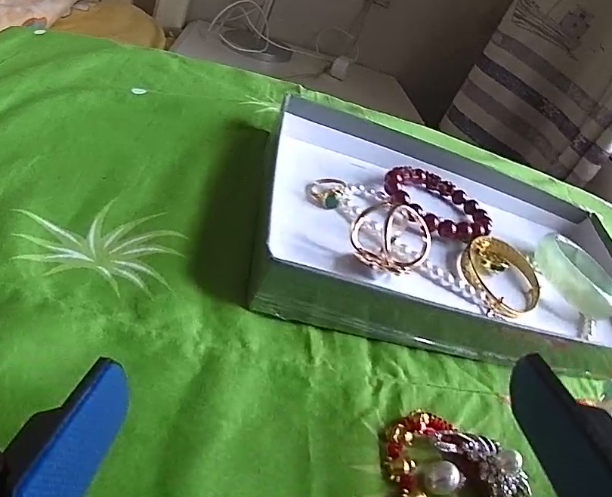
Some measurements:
What's the camera's distance to the spot at [184, 162] in centimetres? Answer: 25.8 cm
Let me know whether the spot at [596, 387] is farther from the camera than 16 cm. Answer: yes
Tell me the distance between the camera and the spot at [443, 61]. Report lengths in centimetres. Answer: 105.7 cm
I want to know how far the spot at [365, 8] is from the camera. Report lengths in centimetres. Answer: 96.4 cm
What is the distance between the camera and the spot at [140, 176] in centimetres? Answer: 23.6 cm
distance from camera to the spot at [159, 62] in centimetres? Answer: 34.6 cm
Report the depth value at the spot at [299, 301]. Report lengths in centimetres. Answer: 19.2 cm
